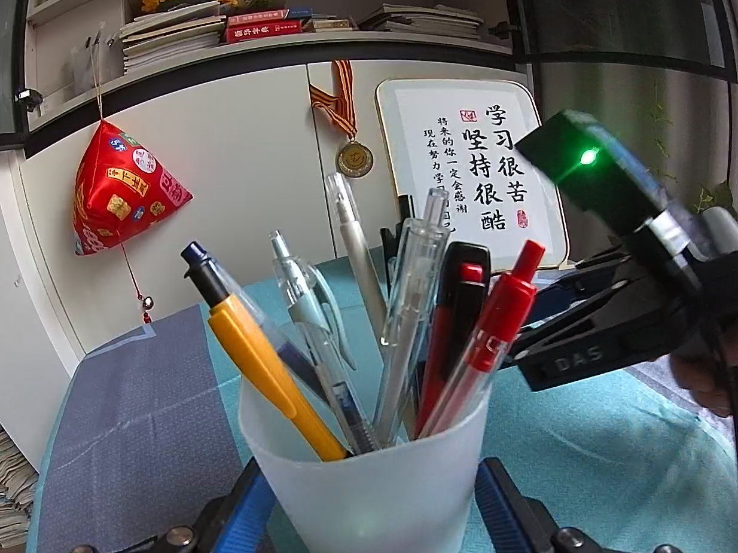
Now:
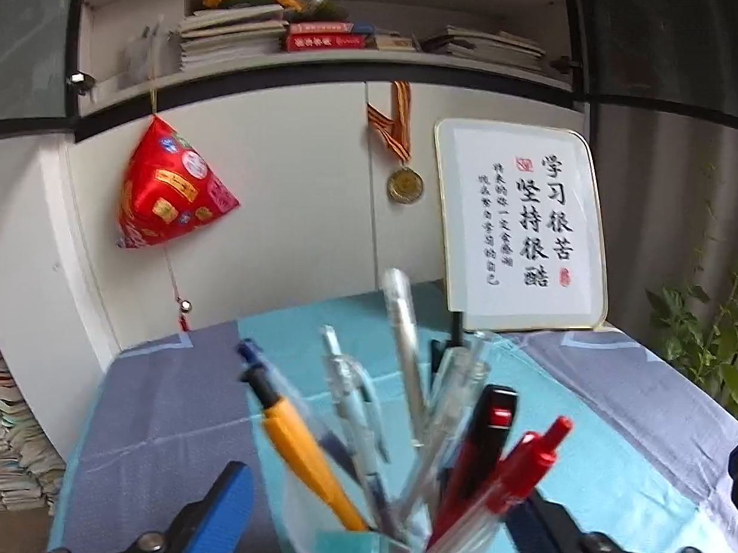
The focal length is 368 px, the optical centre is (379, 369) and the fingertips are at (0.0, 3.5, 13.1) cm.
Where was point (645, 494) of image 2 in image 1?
[640, 408]
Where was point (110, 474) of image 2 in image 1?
[81, 466]
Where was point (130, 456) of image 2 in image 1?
[100, 444]
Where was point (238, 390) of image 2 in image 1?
[203, 362]
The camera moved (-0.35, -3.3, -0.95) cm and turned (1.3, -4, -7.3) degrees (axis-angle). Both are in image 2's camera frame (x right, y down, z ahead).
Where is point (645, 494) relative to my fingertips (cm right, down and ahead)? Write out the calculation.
Same point in image 1: (640, 408)
Lens distortion: too large to triangulate
Depth ≈ 18.9 cm
Right of the camera ≈ 17.9 cm
Down from the camera ≈ 8.4 cm
From the fingertips = (right, down, depth) - fingertips = (17.9, 8.4, 18.9) - (0.0, 3.5, 13.1) = (17.9, 4.9, 5.8) cm
Between the fingers? no
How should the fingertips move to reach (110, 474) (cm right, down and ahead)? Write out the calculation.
Same point in image 1: (81, 466)
Lens distortion: too large to triangulate
Depth ≈ 21.7 cm
Right of the camera ≈ -20.6 cm
Down from the camera ≈ 8.1 cm
From the fingertips = (right, down, depth) - fingertips = (-20.6, 8.1, 21.7) - (0.0, 3.5, 13.1) = (-20.6, 4.6, 8.6) cm
Between the fingers? no
